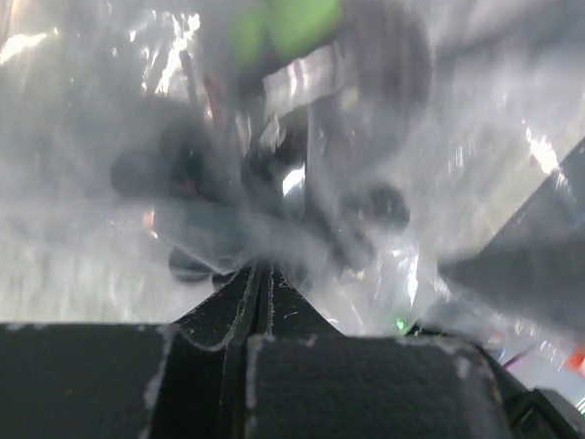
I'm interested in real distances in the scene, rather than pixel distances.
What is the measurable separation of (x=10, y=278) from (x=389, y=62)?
18.7 centimetres

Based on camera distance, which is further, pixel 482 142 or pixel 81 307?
pixel 482 142

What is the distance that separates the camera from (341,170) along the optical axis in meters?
0.196

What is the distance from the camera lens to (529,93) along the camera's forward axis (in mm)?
231

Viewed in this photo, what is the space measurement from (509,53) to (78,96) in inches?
8.20

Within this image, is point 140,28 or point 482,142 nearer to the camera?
point 140,28

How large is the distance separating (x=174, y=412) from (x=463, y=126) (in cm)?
22.6

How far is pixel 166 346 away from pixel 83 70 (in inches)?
5.10

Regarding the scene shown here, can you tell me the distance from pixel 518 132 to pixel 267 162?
174 millimetres

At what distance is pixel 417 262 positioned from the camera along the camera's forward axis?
27.5cm

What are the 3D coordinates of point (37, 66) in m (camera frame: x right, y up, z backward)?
(-0.085, 0.051, -0.125)

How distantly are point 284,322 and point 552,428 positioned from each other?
0.233m

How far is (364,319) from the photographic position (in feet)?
0.905

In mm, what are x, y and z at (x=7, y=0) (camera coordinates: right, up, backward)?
(-87, 67, -114)

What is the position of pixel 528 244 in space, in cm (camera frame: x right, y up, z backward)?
(10.3, -1.1, -17.1)

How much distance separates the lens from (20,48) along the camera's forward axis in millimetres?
121

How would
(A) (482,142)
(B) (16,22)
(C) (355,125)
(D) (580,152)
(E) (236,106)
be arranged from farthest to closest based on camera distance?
(D) (580,152), (A) (482,142), (C) (355,125), (E) (236,106), (B) (16,22)

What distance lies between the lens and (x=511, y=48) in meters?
0.205

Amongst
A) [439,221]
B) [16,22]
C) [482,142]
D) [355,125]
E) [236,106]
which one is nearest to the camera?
[16,22]

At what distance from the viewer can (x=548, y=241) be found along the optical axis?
170 millimetres

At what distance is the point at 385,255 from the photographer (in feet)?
0.850

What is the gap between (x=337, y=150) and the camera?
0.616ft

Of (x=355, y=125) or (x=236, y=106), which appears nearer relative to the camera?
(x=236, y=106)
